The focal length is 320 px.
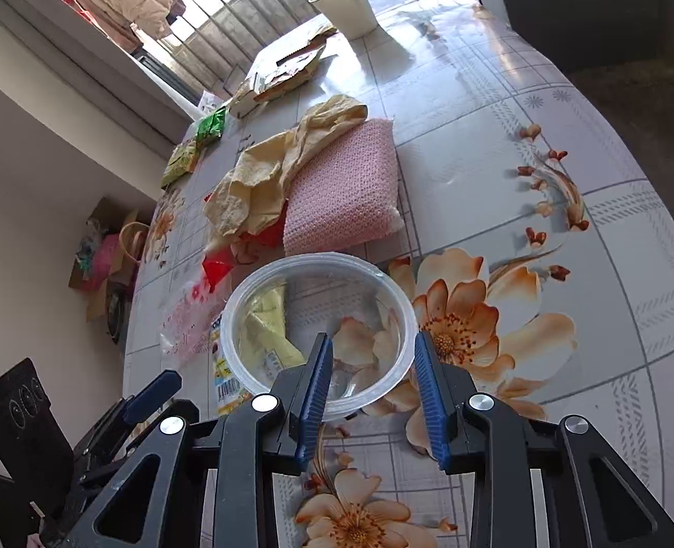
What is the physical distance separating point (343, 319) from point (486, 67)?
0.244m

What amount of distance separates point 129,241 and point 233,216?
1.035 meters

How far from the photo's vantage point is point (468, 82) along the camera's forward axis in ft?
0.716

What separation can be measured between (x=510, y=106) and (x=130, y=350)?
0.541 metres

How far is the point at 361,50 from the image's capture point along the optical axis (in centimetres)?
34.1

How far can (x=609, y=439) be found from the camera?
3.66 inches

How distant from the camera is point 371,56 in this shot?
319mm

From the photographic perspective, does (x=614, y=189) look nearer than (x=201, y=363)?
Yes

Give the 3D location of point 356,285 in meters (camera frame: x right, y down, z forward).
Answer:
(0.013, 0.007, 0.208)

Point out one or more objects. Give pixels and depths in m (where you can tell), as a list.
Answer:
- clear plastic cup (316, 319)
- pink cloth (345, 195): 0.200 m

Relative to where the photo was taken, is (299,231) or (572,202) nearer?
(572,202)

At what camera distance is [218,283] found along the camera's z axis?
283 millimetres

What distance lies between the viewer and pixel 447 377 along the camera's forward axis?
89mm

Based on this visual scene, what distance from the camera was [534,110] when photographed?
174 millimetres

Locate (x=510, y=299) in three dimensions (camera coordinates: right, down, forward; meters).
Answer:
(0.090, 0.014, 0.149)

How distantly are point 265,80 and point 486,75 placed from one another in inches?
13.61

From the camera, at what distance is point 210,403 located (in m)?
0.256

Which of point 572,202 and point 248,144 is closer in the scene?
point 572,202
